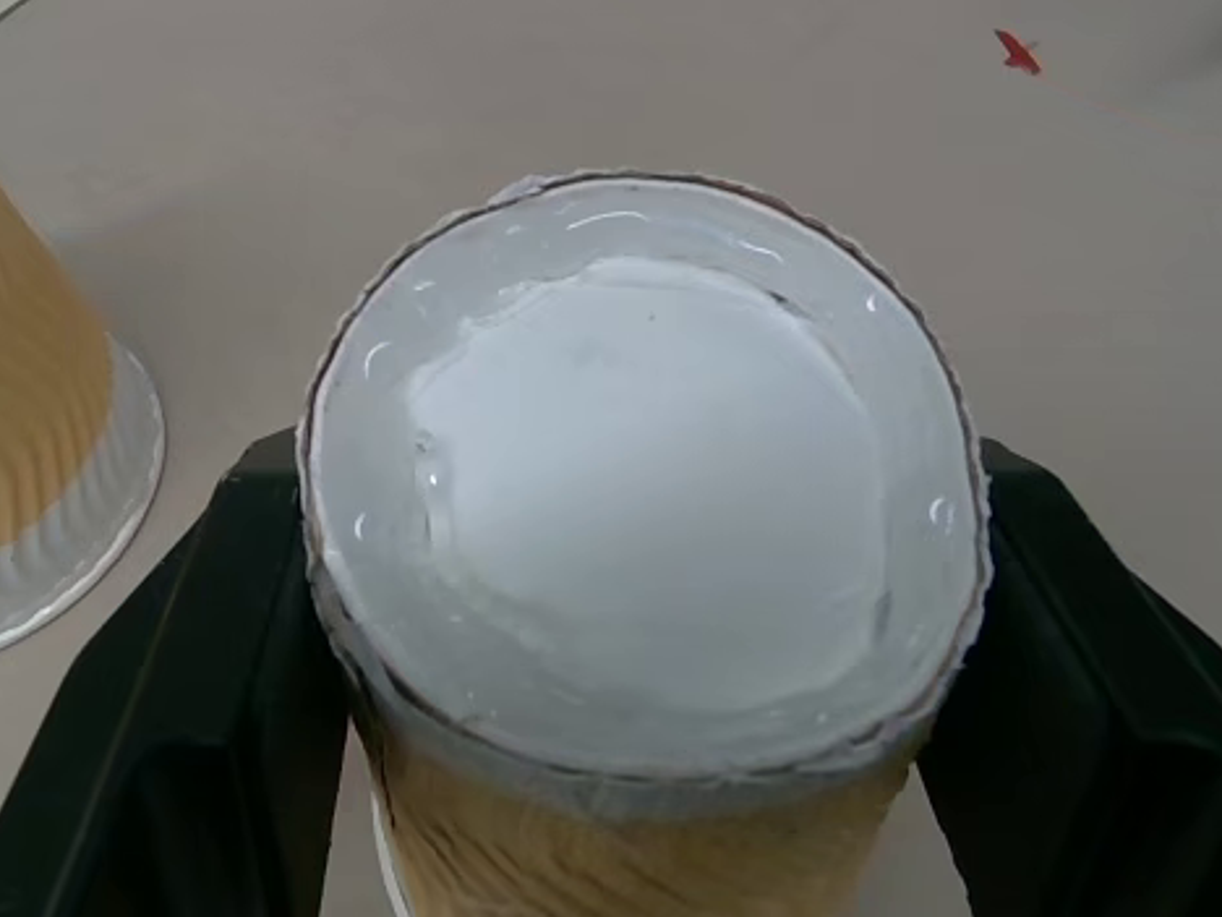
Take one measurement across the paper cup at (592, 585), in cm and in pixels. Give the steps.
Real size ~ 4.3 cm
Edges: (312, 585), (985, 585)
Size in the image = 985 - 312 = 673 px
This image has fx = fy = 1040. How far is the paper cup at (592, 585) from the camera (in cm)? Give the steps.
Depth = focal length * real size / size in the image = 1040 * 4.3 / 673 = 6.6 cm
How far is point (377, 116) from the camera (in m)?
0.214
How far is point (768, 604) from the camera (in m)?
0.066
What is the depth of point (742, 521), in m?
0.069
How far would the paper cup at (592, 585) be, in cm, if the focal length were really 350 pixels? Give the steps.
Depth = focal length * real size / size in the image = 350 * 4.3 / 673 = 2.2 cm
